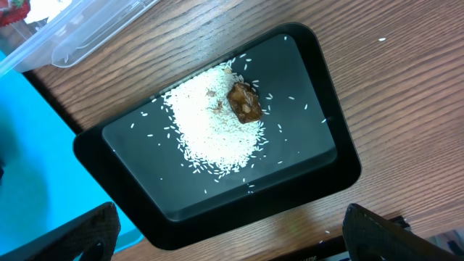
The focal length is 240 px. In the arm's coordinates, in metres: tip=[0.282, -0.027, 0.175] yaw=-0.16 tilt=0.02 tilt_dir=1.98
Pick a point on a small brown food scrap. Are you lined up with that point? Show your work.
Small brown food scrap: pixel (242, 97)
Where the gripper would land: (232, 100)
Gap right in the image ≈ 0.010 m
Gap up in the image ≈ 0.004 m
Image right, in the arm's axes = (cos(yaw), sin(yaw)) = (cos(-0.16), sin(-0.16)) = (0.987, -0.159)
Image up, in the arm's axes = (-sin(yaw), cos(yaw)) = (0.159, 0.987)
Move = gap right × image right + gap up × image up = 0.010 × (0.987, -0.159) + 0.004 × (0.159, 0.987) = (0.011, 0.002) m
Target = tip + move = (0.282, -0.027) + (0.011, 0.002) = (0.293, -0.025) m
Distance to move = √(0.011² + 0.002²) = 0.011 m
Lined up (within 0.02 m)? 0.011 < 0.02, so yes
